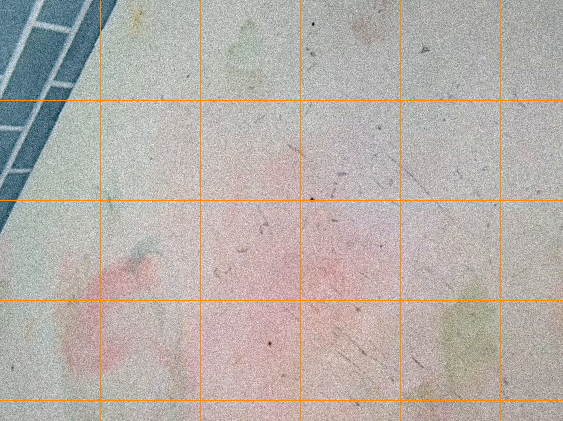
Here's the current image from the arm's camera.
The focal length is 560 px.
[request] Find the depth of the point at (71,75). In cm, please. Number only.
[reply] 55.6
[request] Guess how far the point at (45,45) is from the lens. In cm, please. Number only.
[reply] 51.1
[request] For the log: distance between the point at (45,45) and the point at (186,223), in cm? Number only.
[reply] 22.9
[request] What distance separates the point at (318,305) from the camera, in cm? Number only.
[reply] 34.9
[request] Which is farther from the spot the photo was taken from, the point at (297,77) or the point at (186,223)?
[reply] point at (186,223)
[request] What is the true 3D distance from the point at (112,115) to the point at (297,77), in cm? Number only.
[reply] 21.4
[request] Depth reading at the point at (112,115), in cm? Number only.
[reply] 49.1
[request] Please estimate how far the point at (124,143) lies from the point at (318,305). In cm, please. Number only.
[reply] 23.0
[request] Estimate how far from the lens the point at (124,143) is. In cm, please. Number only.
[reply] 47.9
